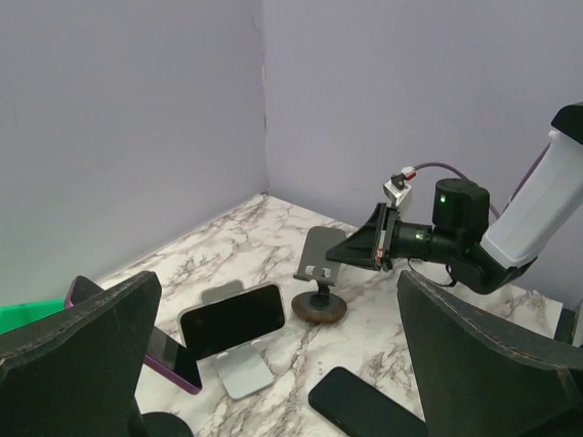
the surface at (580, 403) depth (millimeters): 53
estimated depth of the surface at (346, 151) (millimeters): 902
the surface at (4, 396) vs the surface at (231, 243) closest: surface at (4, 396)
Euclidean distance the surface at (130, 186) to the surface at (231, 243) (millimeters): 234
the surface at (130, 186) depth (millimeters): 756
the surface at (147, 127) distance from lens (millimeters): 746
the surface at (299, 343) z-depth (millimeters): 625
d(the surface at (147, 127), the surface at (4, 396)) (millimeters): 737
